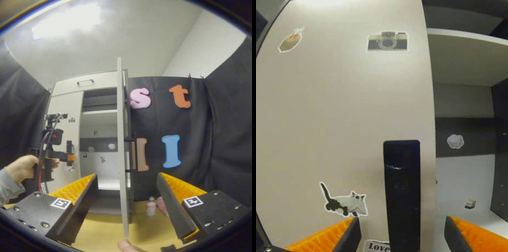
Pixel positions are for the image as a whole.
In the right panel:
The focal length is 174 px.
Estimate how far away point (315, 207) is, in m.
0.165
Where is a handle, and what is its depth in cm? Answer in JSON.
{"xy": [402, 200], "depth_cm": 13.1}
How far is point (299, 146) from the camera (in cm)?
16.2
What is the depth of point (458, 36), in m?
0.224
